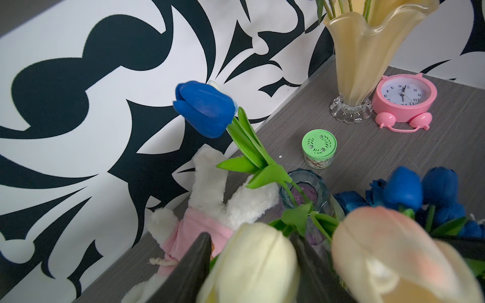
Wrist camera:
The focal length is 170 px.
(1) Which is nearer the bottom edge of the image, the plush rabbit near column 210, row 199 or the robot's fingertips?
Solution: the robot's fingertips
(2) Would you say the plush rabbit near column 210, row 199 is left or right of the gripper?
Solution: left
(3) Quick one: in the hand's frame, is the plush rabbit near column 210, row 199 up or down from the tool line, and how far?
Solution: down 5.4 in
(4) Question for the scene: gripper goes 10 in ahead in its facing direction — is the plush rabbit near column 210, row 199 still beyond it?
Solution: no
